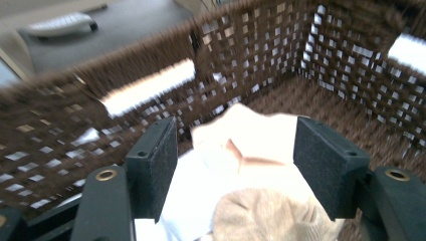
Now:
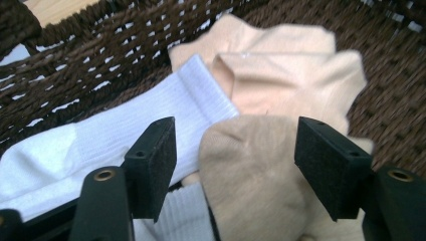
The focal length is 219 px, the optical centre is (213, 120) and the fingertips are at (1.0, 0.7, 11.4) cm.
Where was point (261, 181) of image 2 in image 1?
out of view
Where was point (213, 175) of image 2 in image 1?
[224, 236]
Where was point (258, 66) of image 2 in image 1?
[261, 147]
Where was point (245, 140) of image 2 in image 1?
[250, 208]
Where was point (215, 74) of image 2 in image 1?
[227, 153]
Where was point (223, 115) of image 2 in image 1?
[233, 188]
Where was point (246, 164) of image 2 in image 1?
[250, 228]
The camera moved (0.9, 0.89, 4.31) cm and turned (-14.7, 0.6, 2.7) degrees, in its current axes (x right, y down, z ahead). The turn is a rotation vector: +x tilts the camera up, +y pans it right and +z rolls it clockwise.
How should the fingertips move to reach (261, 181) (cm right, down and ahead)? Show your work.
In image 1: out of view, so can't triangulate
Depth by eye ~ 11.3 cm
Right of the camera = (x - centre x) * depth / focal length = (261 - 213) * 11.3 / 219 = 2.5 cm
Down from the camera = (y - centre y) * depth / focal length = (181 - 120) * 11.3 / 219 = 3.1 cm
From the fingertips = (right, down, depth) - fingertips = (2.5, 3.1, 11.3) - (1.0, 0.7, 11.4) = (1.5, 2.4, -0.1) cm
Between the fingers? no
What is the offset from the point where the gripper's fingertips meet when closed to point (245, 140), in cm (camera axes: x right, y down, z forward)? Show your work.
In image 1: (250, 208)
Lens distortion: small
With the camera's turn undone = (250, 208) rotated by (14.7, -0.6, -2.7) degrees = (248, 146)
Disparity in y = 146 - 140 = 6 px, too small to triangulate
Depth by eye ~ 12.2 cm
Right of the camera = (x - centre x) * depth / focal length = (245 - 213) * 12.2 / 219 = 1.8 cm
Down from the camera = (y - centre y) * depth / focal length = (140 - 120) * 12.2 / 219 = 1.1 cm
From the fingertips = (right, down, depth) - fingertips = (1.8, 1.1, 12.2) - (1.0, 0.7, 11.4) = (0.8, 0.4, 0.8) cm
Between the fingers? maybe
